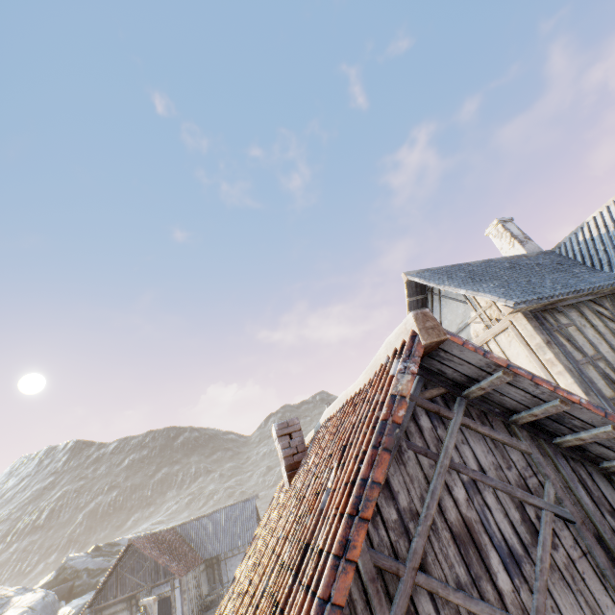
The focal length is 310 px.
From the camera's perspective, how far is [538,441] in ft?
10.1

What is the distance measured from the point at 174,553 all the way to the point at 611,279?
2929 cm

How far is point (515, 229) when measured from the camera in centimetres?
1363

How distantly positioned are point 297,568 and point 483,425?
211 cm

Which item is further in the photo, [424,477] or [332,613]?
[424,477]

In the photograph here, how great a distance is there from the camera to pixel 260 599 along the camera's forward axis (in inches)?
126

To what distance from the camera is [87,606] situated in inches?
748

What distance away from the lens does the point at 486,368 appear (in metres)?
2.79

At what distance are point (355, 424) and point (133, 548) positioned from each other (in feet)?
86.8

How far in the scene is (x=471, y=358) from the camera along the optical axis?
9.14 ft

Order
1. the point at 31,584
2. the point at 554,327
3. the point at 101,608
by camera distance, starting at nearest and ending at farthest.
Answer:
the point at 554,327
the point at 101,608
the point at 31,584

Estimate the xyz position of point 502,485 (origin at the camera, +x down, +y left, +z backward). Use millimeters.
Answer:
(1594, -1740, -2750)

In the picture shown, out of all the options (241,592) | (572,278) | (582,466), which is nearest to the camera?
(582,466)

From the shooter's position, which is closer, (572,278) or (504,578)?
(504,578)

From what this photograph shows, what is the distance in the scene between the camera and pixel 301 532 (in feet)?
9.38

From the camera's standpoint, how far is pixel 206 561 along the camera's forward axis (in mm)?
25000

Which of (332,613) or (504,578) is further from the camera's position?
(504,578)

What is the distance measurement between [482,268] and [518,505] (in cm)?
949

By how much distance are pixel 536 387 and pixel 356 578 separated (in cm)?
212

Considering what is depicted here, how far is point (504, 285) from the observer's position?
852cm

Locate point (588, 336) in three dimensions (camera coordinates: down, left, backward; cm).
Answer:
(72, -686, -751)

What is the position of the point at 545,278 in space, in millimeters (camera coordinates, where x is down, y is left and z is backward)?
(-891, -7227, -9344)

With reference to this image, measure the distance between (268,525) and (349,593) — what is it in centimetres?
436
